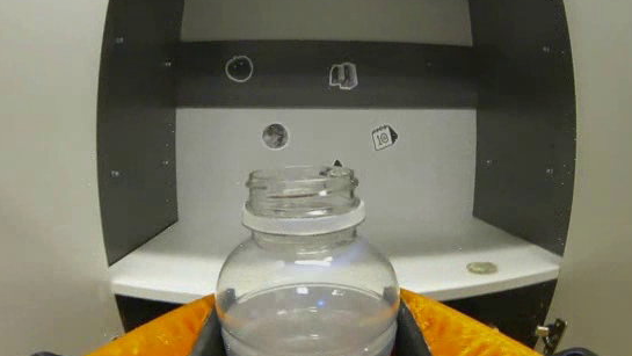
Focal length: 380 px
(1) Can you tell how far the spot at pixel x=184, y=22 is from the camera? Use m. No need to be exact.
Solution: 0.51 m
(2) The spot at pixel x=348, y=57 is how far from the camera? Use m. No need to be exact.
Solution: 0.53 m
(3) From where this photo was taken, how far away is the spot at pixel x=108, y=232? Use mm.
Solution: 324 mm
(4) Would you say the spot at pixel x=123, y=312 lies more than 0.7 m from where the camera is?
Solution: no
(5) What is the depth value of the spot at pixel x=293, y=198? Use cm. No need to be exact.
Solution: 11 cm
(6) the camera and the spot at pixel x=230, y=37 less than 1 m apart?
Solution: yes
